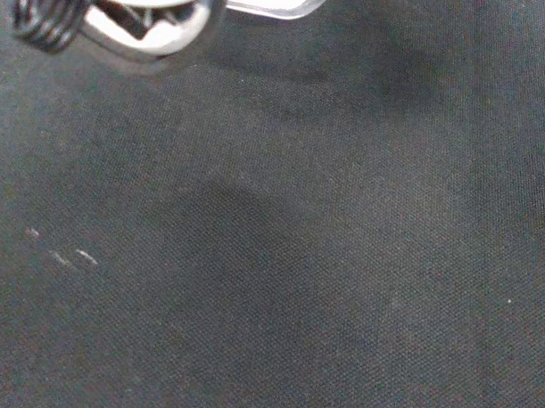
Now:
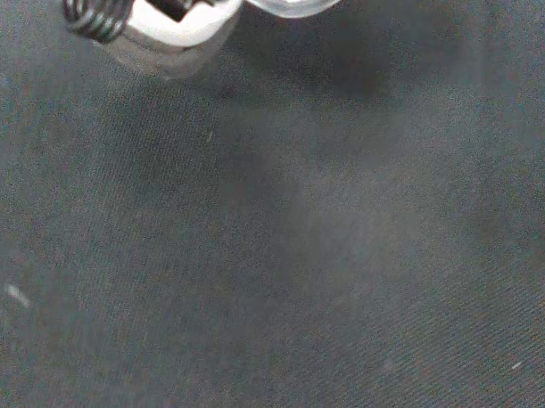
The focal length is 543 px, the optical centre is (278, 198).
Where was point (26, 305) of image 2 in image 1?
[94, 262]
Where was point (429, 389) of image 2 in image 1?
[431, 322]
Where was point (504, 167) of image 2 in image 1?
[494, 137]
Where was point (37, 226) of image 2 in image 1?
[100, 203]
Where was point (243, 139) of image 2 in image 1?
[264, 126]
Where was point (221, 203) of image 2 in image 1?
[248, 178]
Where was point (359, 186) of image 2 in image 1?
[365, 159]
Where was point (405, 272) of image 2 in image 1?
[407, 227]
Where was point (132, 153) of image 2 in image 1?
[173, 142]
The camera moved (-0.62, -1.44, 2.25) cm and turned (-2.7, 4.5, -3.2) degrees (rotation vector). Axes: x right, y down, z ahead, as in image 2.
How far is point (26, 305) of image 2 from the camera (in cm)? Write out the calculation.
In image 1: (94, 262)
Lens distortion: small
Without the rotation = (94, 262) rotated by (2.7, -4.5, 3.2) degrees = (43, 226)
Disparity in y = 226 − 305 = -79 px
Pixels from centre = 226 − 198 = 28 px
Depth = (focal length × move down − pixels from centre × move ahead) ÷ disparity = (543 × (-1.44) − 28 × 2.25) ÷ (-79) = (-781.92 − 63) ÷ (-79) = -844.92 ÷ (-79) = 10.7 cm
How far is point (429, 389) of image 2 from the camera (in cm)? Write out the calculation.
In image 1: (431, 322)
Lens distortion: small
Without the rotation = (431, 322) rotated by (2.7, -4.5, 3.2) degrees = (378, 300)
Disparity in y = 300 − 389 = -89 px
Pixels from centre = 300 − 198 = 102 px
Depth = (focal length × move down − pixels from centre × move ahead) ÷ disparity = (543 × (-1.44) − 102 × 2.25) ÷ (-89) = (-781.92 − 229.5) ÷ (-89) = -1011.42 ÷ (-89) = 11.4 cm
